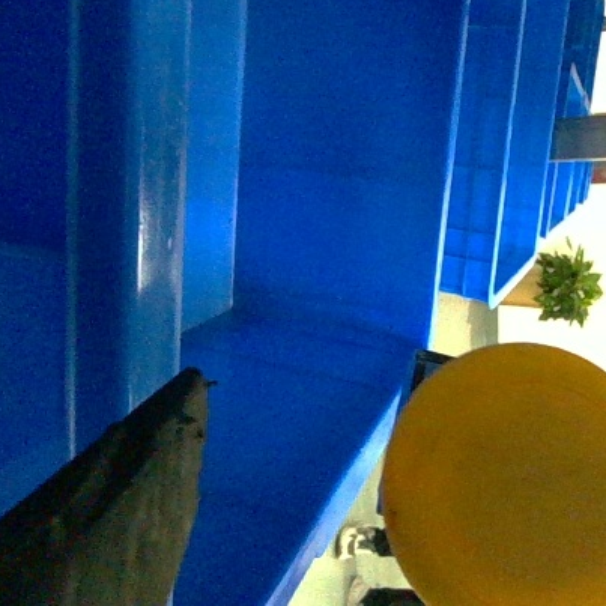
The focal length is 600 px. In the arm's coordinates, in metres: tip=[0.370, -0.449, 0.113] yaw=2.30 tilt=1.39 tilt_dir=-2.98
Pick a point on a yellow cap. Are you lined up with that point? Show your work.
Yellow cap: at (527, 480)
Where the gripper would land if lowered vertically: (140, 397)
Offset right in the image ≈ 0.008 m
Offset up in the image ≈ -0.015 m
Image right, in the arm's axes = (cos(yaw), sin(yaw)) = (cos(2.30), sin(2.30)) = (-0.666, 0.746)
Image up, in the arm's axes = (-sin(yaw), cos(yaw)) = (-0.746, -0.666)
Move = offset right × image right + offset up × image up = 0.008 × (-0.666, 0.746) + (-0.015) × (-0.746, -0.666) = (0.006, 0.016) m
New position = tip + move = (0.370, -0.449) + (0.006, 0.016) = (0.376, -0.433) m
Distance to move = √(0.006² + 0.016²) = 0.017 m
Lined up (within 0.02 m)? 0.017 < 0.02, so yes
